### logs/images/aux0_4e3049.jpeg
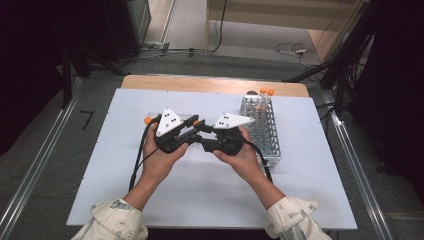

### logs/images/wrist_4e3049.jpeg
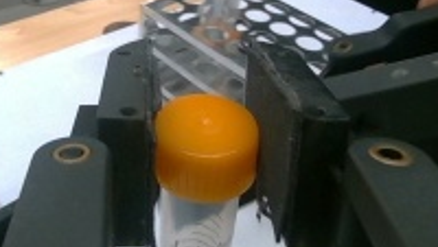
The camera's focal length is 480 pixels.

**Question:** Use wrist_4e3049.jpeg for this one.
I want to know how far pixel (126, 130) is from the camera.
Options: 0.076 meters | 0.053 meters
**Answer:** 0.076 meters

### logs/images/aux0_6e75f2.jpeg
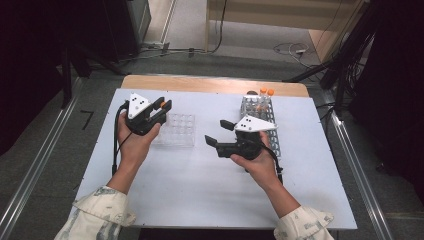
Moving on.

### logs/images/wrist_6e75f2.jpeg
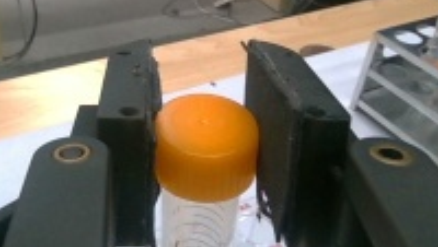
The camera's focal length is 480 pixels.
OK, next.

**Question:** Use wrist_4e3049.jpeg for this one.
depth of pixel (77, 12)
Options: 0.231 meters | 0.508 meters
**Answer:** 0.508 meters

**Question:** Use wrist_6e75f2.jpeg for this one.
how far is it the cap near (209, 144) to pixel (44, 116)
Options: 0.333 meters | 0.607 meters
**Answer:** 0.333 meters

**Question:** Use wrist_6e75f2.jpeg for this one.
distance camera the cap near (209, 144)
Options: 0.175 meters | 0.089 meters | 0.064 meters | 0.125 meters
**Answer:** 0.089 meters

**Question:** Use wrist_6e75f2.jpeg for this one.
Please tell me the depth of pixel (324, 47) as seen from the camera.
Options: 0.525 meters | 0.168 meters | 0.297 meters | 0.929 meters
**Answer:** 0.525 meters

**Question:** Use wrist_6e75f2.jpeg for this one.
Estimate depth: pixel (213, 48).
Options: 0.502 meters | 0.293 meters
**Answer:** 0.502 meters

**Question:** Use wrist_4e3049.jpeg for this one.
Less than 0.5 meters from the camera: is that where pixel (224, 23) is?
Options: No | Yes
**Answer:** Yes

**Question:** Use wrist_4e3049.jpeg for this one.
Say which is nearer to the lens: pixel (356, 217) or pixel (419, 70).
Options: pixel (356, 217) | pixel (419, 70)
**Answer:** pixel (356, 217)

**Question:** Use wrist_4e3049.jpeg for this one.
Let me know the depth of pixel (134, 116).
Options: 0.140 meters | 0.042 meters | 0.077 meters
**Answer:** 0.077 meters

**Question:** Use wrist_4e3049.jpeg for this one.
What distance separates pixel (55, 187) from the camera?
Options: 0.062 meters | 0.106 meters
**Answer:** 0.062 meters

